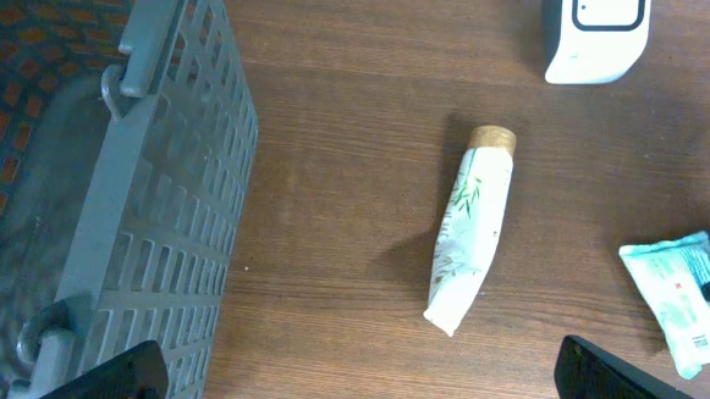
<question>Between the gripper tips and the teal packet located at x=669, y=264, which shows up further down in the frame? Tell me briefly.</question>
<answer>The gripper tips are further down in the frame.</answer>
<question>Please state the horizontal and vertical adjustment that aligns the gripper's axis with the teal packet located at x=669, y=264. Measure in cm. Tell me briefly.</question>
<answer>Go 30.3 centimetres to the right and 13.8 centimetres down.</answer>
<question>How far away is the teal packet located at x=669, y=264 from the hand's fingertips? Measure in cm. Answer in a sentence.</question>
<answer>The Euclidean distance from the gripper fingertips to the teal packet located at x=669, y=264 is 42.3 centimetres.</answer>
